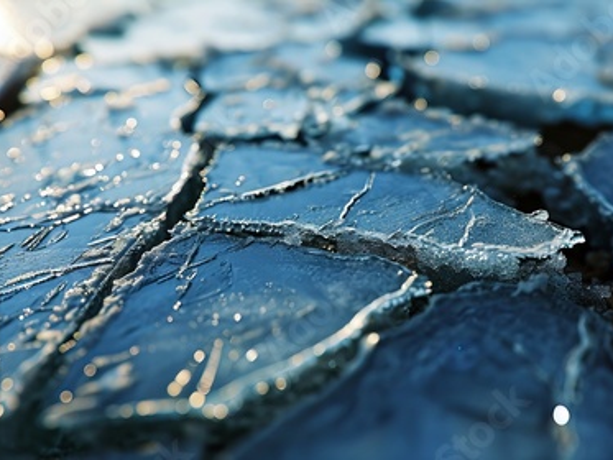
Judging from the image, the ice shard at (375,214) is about 0.120 metres long.
